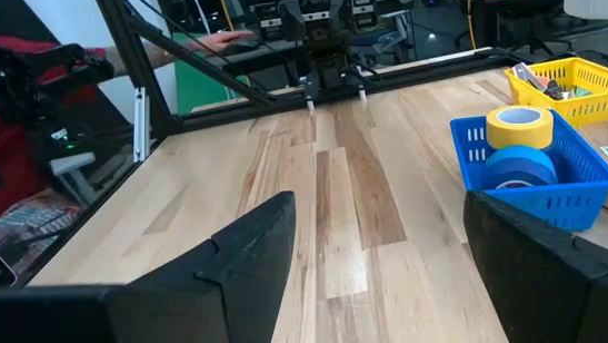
Left of the end effector or right of it, where's the blue tape roll? right
Along the tool's pointing axis, how far past the tip is the blue tape roll, in cm? Roughly is fine. Don't use digits. eighteen centimetres
